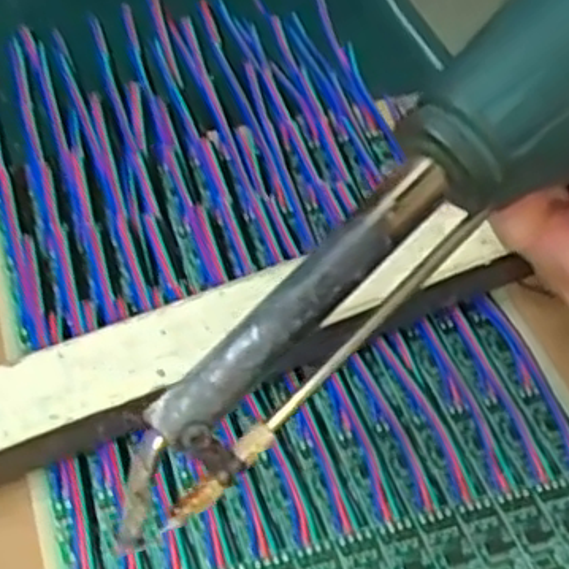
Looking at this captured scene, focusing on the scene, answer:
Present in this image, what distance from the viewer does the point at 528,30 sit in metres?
0.199

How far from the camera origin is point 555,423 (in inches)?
10.72

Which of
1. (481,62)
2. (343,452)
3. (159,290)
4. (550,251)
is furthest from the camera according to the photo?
(159,290)

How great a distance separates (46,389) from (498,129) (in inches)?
5.38

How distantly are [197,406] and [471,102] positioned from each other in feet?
0.280

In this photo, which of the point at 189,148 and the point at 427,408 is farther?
the point at 189,148

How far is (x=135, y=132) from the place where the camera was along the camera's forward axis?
13.56 inches

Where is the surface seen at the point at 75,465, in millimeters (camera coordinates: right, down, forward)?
(-60, 51, 249)

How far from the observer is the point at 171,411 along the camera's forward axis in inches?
7.38

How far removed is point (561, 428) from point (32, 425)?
0.508 feet

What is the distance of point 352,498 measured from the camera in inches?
9.89

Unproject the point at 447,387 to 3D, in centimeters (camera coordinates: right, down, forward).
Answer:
(5.1, 3.2, 28.0)

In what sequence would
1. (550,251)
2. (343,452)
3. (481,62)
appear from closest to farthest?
1. (481,62)
2. (550,251)
3. (343,452)

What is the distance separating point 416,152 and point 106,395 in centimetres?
10.7

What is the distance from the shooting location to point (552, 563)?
23.9 cm

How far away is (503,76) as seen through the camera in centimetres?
19.3

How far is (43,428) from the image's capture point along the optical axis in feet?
0.773

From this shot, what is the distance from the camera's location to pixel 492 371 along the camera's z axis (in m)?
0.287

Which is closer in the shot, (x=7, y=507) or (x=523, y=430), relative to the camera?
(x=7, y=507)

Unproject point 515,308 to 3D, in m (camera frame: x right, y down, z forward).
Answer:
(0.075, 0.008, 0.296)

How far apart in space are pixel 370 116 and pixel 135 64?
0.312 ft

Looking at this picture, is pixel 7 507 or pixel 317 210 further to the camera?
pixel 317 210

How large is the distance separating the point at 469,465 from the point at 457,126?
0.111 metres
